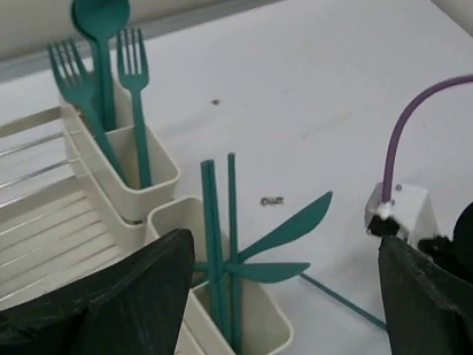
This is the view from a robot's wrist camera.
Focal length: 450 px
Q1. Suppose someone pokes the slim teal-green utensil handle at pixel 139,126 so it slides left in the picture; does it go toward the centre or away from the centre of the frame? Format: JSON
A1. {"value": "away from the centre"}

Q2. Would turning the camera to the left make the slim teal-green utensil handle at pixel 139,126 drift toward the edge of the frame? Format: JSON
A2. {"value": "no"}

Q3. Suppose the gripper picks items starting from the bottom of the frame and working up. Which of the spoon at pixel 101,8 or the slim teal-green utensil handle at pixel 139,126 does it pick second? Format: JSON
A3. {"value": "the spoon"}

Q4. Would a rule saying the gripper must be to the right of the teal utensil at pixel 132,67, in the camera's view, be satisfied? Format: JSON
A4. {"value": "yes"}

